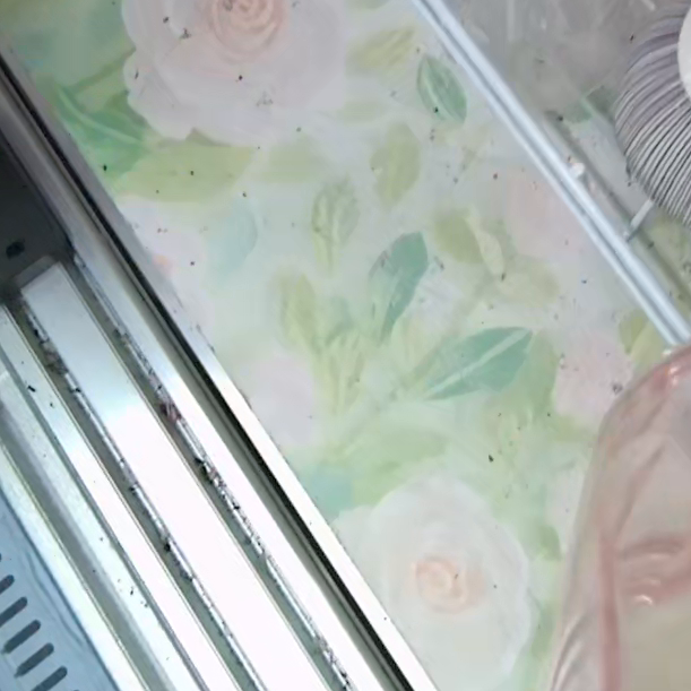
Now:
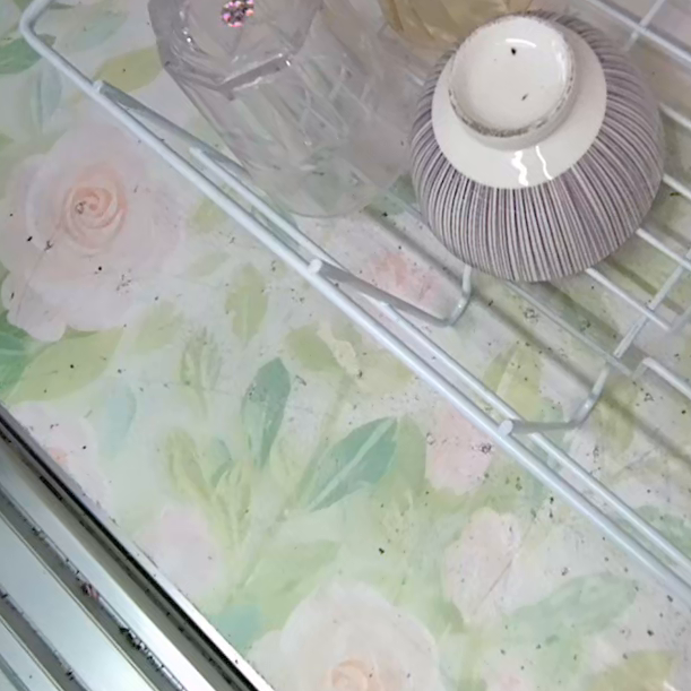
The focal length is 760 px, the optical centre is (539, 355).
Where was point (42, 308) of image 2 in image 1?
[168, 100]
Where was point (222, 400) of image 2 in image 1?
[351, 259]
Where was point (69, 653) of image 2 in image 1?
[138, 467]
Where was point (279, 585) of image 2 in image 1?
[379, 463]
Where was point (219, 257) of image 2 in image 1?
[376, 107]
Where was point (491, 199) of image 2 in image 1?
out of view
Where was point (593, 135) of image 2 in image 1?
out of view
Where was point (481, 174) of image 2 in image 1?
out of view
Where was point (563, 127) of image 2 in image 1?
out of view
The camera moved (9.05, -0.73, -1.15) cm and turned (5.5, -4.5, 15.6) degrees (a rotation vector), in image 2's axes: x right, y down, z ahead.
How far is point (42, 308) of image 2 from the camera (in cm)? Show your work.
Match in image 1: (168, 100)
Lens distortion: small, but non-square pixels can throw off triangulation
Depth by eye ≈ 39.2 cm
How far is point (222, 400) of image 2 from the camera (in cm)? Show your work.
Match in image 1: (351, 259)
Lens distortion: small
With the camera's turn undone = (351, 259) rotated by (-5.5, 4.5, -15.6) degrees = (405, 377)
Disparity in x = 405 − 222 = 183 px
Pixels from centre = 405 − 539 = -134 px
Depth = (focal length × move right − pixels from centre × move ahead) ÷ disparity = (760 × 9.05 − (-134) × (-1.15)) ÷ 183 = (6878 − 154.1) ÷ 183 = 6723.9 ÷ 183 = 36.7 cm
